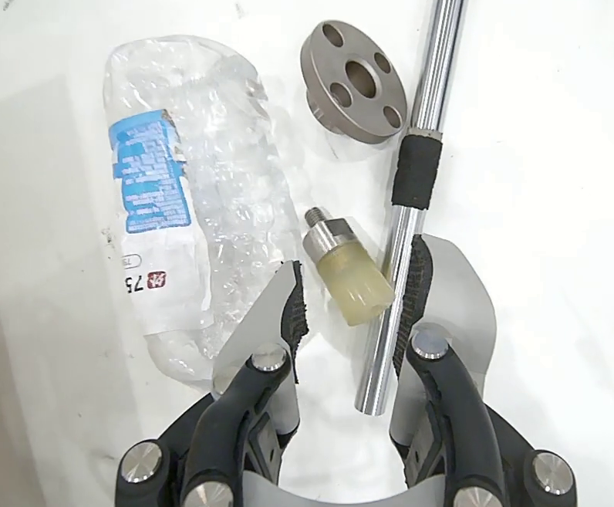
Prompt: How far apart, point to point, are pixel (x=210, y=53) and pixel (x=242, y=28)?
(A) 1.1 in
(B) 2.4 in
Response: (B) 2.4 in

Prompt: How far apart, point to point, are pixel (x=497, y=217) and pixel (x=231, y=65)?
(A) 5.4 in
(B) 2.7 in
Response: (A) 5.4 in

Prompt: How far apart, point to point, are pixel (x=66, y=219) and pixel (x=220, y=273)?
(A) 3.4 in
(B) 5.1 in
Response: (B) 5.1 in

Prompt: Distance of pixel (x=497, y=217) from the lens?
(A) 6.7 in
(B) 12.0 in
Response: (A) 6.7 in

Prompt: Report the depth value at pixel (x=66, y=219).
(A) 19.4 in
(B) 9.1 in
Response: (B) 9.1 in

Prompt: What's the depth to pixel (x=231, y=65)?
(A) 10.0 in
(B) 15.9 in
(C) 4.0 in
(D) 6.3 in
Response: (D) 6.3 in

